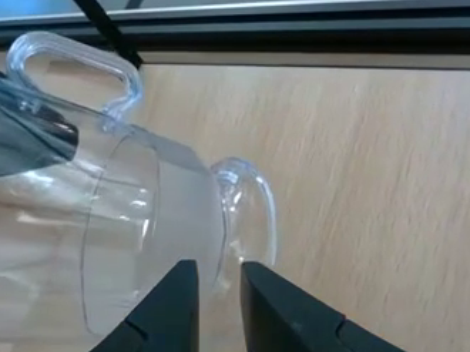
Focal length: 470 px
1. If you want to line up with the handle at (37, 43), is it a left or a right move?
left
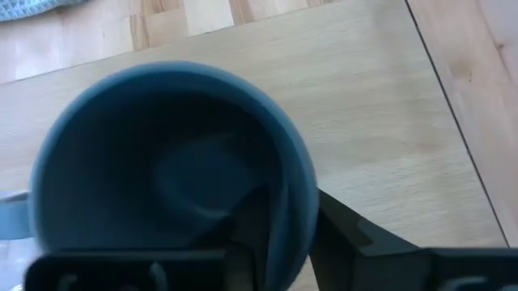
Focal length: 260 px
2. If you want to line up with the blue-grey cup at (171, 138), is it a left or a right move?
left
